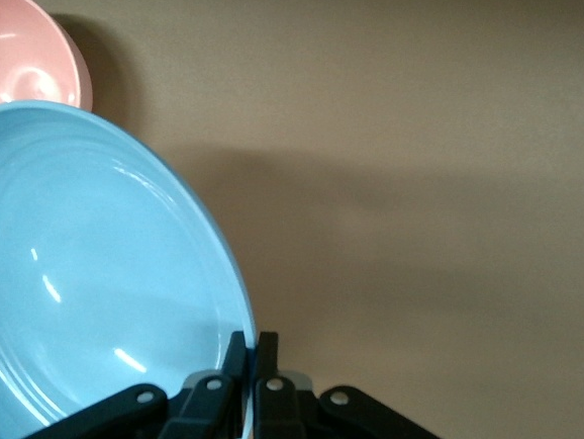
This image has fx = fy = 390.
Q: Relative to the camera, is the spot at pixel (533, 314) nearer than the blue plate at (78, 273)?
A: Nope
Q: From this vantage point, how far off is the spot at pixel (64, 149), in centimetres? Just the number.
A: 15.4
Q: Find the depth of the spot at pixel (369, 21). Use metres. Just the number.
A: 0.302
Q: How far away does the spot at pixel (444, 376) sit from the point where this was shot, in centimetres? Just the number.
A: 36.9
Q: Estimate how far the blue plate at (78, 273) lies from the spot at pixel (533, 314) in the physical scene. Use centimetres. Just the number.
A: 36.6
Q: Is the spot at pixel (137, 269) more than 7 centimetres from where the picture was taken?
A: Yep
